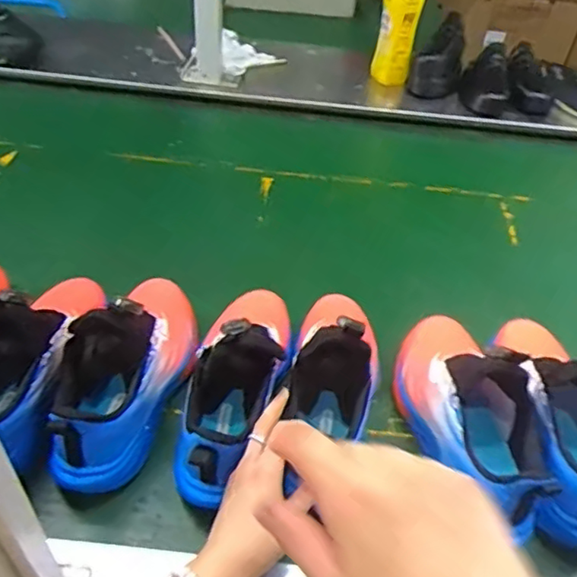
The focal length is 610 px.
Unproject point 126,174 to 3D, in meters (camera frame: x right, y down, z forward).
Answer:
(-0.255, -0.180, 0.958)

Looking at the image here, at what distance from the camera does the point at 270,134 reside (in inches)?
43.46

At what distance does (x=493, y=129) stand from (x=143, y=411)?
935 mm

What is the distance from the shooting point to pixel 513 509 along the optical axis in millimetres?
496

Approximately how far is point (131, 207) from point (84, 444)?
1.941ft

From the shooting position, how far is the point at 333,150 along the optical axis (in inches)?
47.05

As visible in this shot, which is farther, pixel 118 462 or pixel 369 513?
pixel 118 462

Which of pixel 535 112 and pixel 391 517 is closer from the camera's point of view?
pixel 391 517

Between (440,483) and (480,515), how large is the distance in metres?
0.018

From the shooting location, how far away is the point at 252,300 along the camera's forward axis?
27.06 inches

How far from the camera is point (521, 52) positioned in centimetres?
113.7

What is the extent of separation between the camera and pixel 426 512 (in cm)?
22.0

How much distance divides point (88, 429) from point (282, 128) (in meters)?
0.742

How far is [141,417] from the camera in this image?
577 mm

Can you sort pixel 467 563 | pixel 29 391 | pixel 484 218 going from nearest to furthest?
pixel 467 563 → pixel 29 391 → pixel 484 218

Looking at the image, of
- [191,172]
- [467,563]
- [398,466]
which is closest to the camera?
[467,563]

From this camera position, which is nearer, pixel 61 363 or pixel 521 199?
pixel 61 363

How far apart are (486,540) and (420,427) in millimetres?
389

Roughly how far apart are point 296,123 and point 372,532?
39.20 inches

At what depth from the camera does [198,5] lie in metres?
1.039

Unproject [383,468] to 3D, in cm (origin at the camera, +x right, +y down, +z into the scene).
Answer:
(3.7, 7.0, 23.5)

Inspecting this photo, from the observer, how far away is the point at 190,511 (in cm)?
59.1

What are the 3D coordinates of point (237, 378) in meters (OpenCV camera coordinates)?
(-0.049, 0.087, 0.587)
